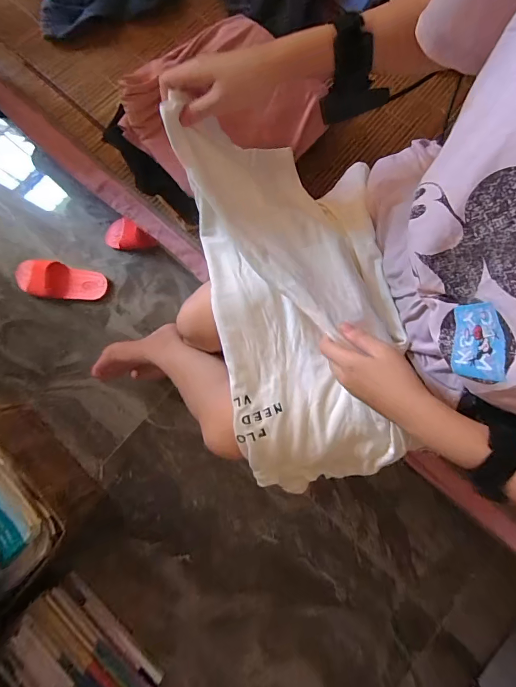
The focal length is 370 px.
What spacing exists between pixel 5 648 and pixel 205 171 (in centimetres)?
91.5

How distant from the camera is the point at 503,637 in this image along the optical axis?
88.0 cm

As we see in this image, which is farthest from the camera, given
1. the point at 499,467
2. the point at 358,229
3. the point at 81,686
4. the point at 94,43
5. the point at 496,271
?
the point at 81,686

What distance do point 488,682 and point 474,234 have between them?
94.5 centimetres

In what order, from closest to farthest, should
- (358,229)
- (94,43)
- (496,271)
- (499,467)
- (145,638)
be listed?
(496,271) < (499,467) < (358,229) < (94,43) < (145,638)

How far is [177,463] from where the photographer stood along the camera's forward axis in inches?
37.64

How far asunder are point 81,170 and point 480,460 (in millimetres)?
695

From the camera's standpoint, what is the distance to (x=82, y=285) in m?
0.96

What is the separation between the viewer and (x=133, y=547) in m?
0.97

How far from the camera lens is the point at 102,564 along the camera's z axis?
3.120 feet

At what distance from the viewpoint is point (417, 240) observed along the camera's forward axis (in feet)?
1.00

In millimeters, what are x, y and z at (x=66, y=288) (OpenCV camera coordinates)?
(-477, -153, 954)

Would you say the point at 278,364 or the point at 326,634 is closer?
the point at 278,364

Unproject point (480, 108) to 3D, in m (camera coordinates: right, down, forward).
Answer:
(0.150, -0.159, 0.219)

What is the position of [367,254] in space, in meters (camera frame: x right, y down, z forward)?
(0.138, -0.116, 0.445)

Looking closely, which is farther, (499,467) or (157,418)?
(157,418)

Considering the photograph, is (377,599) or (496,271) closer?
(496,271)

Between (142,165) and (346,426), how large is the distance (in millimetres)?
471

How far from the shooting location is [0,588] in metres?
0.81

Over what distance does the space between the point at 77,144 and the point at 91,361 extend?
557 mm

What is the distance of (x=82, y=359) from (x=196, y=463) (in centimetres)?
39.1

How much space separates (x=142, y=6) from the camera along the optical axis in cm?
59.7

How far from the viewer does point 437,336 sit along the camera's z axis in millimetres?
341
